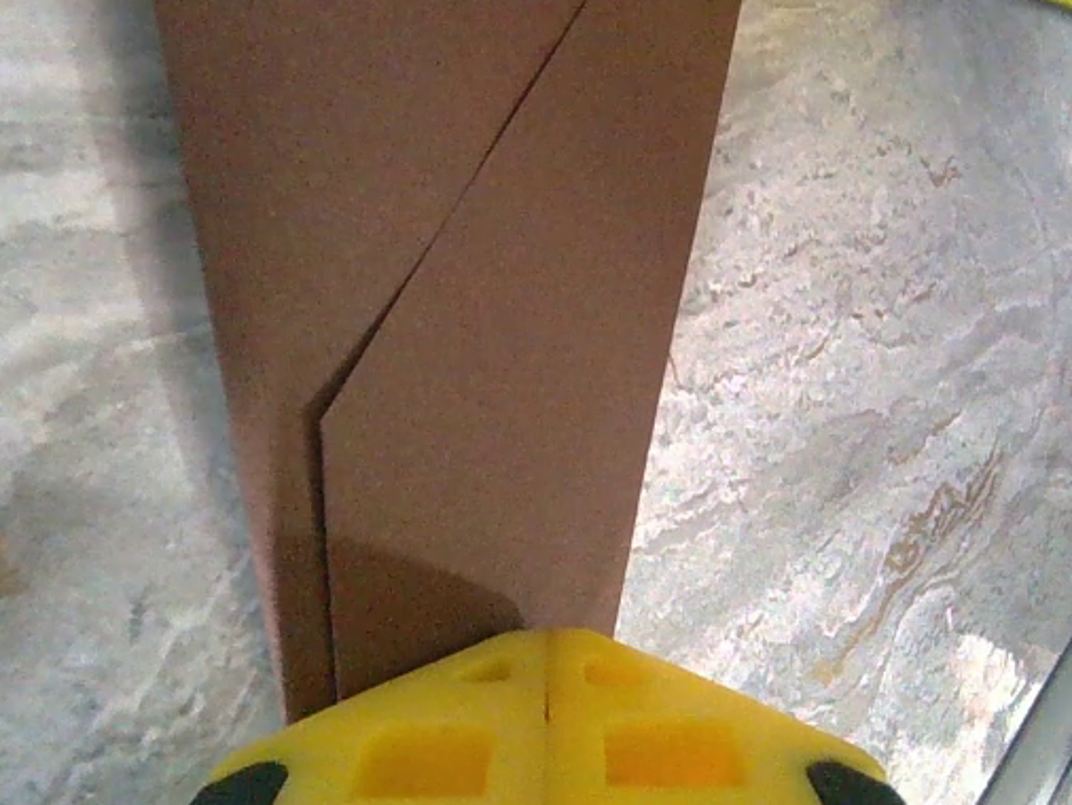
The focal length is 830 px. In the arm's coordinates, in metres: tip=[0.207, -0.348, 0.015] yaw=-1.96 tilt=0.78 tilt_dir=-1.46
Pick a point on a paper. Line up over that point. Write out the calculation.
Paper: pixel (479, 240)
Spot straight below the gripper: (523, 671)
Error right in the image ≈ -0.008 m
Error up in the image ≈ 0.049 m
Image right, in the arm's axes = (cos(yaw), sin(yaw)) = (cos(-1.96), sin(-1.96)) = (-0.379, -0.925)
Image up, in the arm's axes = (-sin(yaw), cos(yaw)) = (0.925, -0.379)
Move = error right × image right + error up × image up = -0.008 × (-0.379, -0.925) + 0.049 × (0.925, -0.379) = (0.048, -0.011) m
New position = tip + move = (0.207, -0.348) + (0.048, -0.011) = (0.255, -0.359) m
Length of the move = √(0.048² + (-0.011)²) = 0.049 m
Lined up to begin with (within 0.02 m)? 0.049 ≥ 0.02, so no
